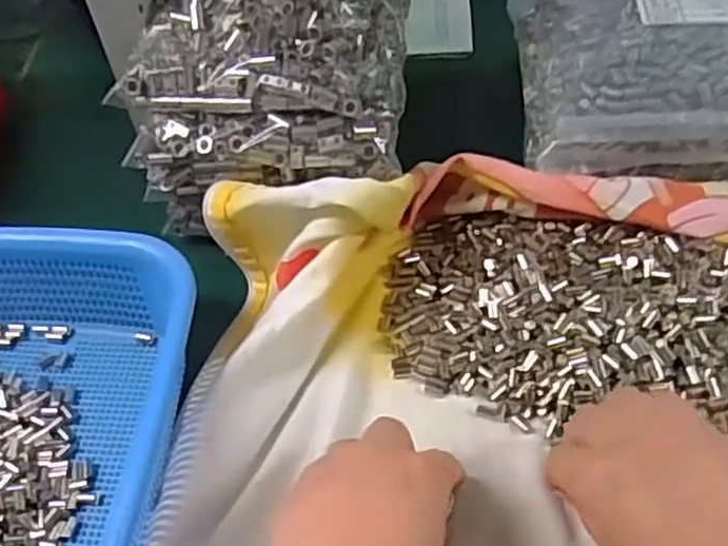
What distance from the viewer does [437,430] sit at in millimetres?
408

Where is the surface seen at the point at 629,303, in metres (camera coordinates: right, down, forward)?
(0.148, 0.018, 0.425)

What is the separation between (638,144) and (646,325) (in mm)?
117

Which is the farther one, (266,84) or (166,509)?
(266,84)

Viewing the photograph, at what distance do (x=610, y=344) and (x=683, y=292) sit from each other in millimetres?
53

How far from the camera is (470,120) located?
2.074 feet

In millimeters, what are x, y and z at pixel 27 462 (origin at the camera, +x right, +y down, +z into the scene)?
(-185, 104, 396)

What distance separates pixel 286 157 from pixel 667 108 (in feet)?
0.722

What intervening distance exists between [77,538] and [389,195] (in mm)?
246

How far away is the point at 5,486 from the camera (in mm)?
385

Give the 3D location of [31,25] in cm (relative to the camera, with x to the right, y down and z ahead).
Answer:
(-35.5, -26.3, 79.9)

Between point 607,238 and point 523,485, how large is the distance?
0.162 meters

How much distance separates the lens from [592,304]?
428 millimetres

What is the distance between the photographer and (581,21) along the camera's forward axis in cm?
47.9

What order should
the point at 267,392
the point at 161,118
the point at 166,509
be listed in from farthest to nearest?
the point at 161,118, the point at 267,392, the point at 166,509

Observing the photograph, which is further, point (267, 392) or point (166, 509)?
point (267, 392)

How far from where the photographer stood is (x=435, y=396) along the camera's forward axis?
42.6cm

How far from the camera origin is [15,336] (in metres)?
0.458

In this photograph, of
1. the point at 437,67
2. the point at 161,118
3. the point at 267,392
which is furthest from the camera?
the point at 437,67

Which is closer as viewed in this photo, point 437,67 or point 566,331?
point 566,331

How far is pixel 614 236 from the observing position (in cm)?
45.8

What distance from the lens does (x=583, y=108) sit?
1.460ft

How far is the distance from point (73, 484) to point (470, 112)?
0.424 meters
